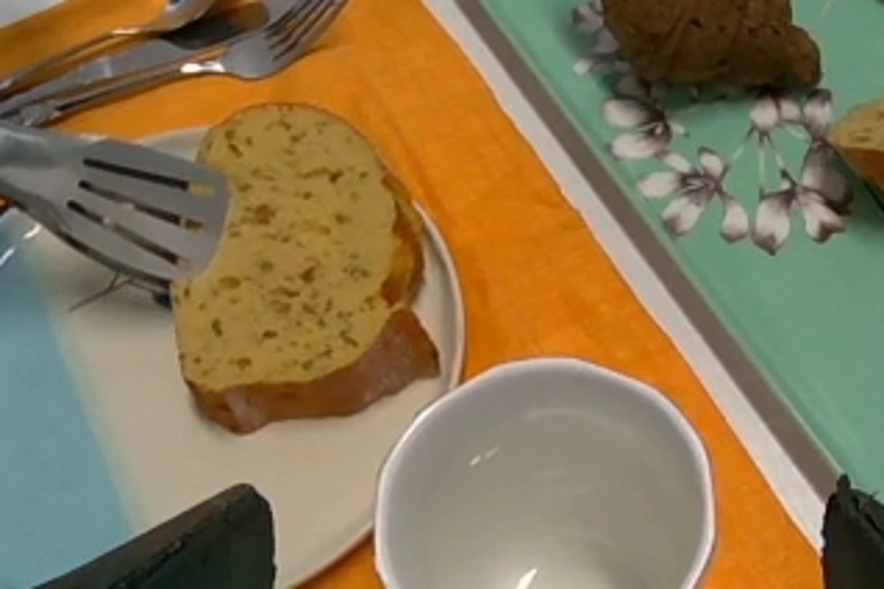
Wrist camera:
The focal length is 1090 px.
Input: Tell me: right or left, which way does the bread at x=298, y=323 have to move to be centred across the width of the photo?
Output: right
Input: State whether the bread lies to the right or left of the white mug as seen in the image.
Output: left
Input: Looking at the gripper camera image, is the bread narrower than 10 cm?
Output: yes
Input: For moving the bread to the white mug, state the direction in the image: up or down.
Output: down
